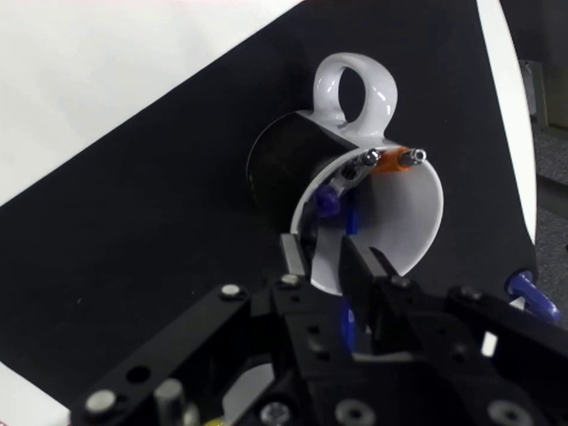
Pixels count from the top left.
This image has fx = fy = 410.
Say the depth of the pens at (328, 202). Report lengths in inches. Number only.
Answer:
7.5
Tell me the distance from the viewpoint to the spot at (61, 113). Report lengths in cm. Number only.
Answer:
23.6
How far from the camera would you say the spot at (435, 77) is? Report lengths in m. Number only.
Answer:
0.314
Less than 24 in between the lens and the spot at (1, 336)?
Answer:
yes
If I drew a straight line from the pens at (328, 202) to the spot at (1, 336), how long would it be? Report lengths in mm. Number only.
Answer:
266
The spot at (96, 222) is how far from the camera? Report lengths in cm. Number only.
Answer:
27.1
